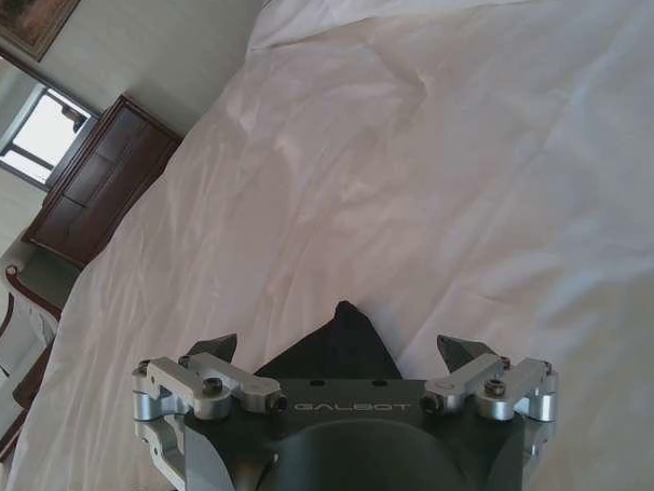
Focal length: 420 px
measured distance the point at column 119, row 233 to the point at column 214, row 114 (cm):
48
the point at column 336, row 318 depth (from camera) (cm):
36
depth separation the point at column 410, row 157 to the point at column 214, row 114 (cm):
88
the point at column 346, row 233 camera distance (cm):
43
